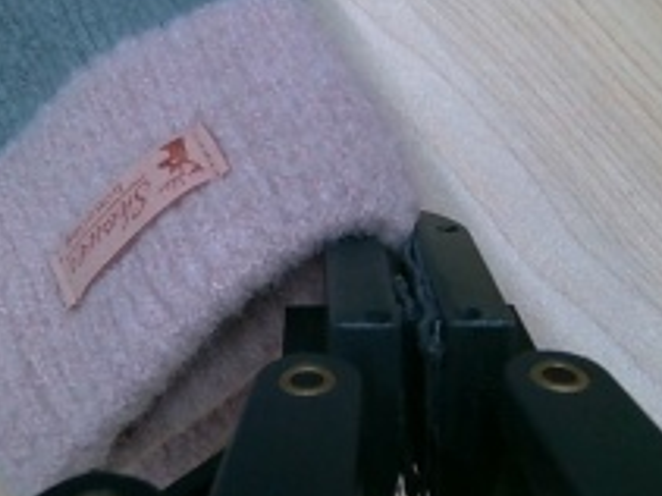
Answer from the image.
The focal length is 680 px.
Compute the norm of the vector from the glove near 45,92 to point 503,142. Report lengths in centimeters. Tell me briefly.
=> distance from the glove near 45,92 to point 503,142 is roughly 10.8 centimeters
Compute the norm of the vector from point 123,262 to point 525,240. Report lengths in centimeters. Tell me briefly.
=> distance from point 123,262 to point 525,240 is roughly 9.5 centimeters
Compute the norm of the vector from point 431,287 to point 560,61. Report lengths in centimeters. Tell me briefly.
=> distance from point 431,287 to point 560,61 is roughly 11.2 centimeters
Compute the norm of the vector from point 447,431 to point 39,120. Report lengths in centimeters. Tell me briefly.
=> distance from point 447,431 to point 39,120 is roughly 11.3 centimeters
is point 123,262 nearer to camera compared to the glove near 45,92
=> Yes
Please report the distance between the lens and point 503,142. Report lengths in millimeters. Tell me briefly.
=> Point 503,142 appears at a camera distance of 168 millimeters.
